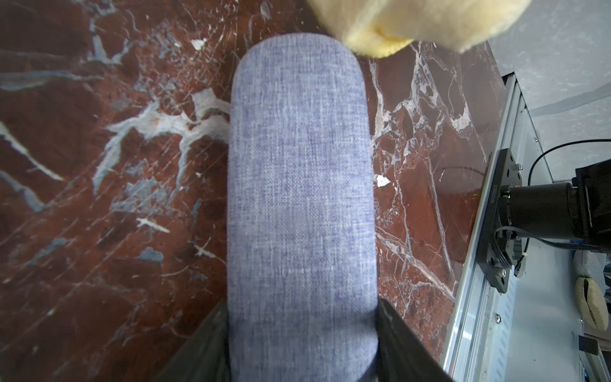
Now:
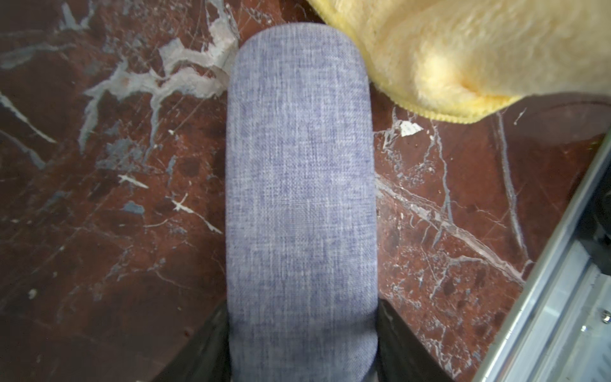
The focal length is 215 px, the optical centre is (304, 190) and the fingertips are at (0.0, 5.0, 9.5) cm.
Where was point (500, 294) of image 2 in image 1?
[442, 310]
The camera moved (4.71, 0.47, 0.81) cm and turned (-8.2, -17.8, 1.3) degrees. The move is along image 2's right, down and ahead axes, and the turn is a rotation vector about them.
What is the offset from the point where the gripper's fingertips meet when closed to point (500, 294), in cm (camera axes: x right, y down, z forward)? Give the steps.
In image 1: (442, 310)
Lens distortion: small
With the camera's turn undone = (442, 310) rotated by (8.2, 17.8, -1.3) degrees = (550, 297)
Disparity in x = 550 − 500 = 50 px
Pixels from centre = 550 − 304 = 246 px
Depth = (focal length × move right − pixels from centre × move ahead) / disparity = (215 × 4.71 − 246 × 0.81) / 50 = (1012.65 − 199.26) / 50 = 813.39 / 50 = 16.3 cm
Right of the camera ≈ 14.9 cm
Down from the camera ≈ 7.4 cm
Offset = (right, down, depth) − fingertips = (14.9, 7.4, 16.3) − (0.0, 5.0, 9.5) = (14.9, 2.4, 6.8) cm
Between the fingers? no
